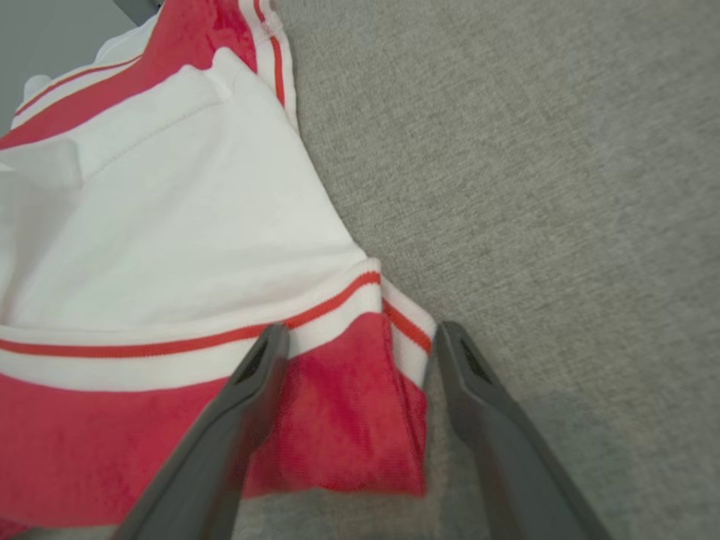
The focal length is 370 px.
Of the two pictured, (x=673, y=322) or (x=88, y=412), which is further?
(x=88, y=412)

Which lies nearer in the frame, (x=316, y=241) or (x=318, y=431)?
(x=318, y=431)

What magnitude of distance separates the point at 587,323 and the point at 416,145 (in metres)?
0.07

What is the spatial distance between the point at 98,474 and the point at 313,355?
71 mm

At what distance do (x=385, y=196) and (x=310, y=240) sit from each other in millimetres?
25

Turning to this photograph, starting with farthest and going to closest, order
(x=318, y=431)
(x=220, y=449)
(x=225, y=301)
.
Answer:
(x=225, y=301) > (x=318, y=431) > (x=220, y=449)

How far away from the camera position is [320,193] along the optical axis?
4.55 inches

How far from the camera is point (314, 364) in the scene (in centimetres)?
9.5

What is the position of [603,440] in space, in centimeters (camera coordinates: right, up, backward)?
(4.9, -3.4, -7.2)

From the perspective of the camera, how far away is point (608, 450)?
2.79 inches

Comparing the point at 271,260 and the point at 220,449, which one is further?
the point at 271,260

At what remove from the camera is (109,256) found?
0.13 metres

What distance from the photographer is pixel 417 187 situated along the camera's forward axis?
4.21 inches

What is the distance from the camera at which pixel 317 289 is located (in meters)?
0.10

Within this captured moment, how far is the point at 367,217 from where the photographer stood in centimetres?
10.9

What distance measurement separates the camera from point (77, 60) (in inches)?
20.61

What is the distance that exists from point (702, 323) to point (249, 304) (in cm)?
10.8

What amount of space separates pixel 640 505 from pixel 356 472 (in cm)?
5.7

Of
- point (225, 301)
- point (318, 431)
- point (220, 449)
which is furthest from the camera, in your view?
point (225, 301)

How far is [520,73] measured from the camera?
0.356ft

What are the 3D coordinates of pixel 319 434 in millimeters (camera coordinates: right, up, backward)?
(-10, -40, -87)

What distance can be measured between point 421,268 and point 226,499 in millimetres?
67

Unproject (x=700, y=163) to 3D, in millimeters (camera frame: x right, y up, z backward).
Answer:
(77, 24, -83)
